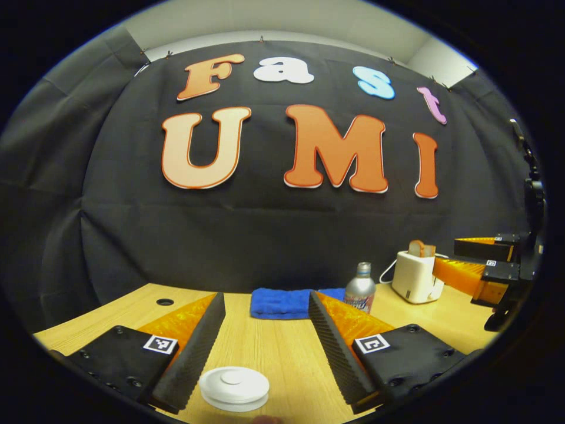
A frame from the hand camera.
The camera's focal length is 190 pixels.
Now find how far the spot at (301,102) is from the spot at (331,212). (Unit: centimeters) 44.7 centimetres
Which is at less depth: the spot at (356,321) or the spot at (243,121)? the spot at (356,321)
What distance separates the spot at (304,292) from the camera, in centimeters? 56.9 centimetres
